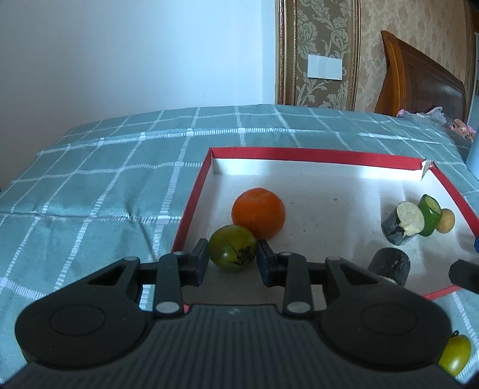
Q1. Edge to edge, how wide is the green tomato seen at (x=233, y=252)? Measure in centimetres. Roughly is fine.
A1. Roughly 3 centimetres

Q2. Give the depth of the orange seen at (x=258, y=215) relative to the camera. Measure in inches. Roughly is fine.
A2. Roughly 7 inches

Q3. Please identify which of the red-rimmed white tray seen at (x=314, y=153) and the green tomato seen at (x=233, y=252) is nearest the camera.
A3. The green tomato

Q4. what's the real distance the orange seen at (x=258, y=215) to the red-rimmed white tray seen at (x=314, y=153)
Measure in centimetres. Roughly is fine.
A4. Roughly 13 centimetres

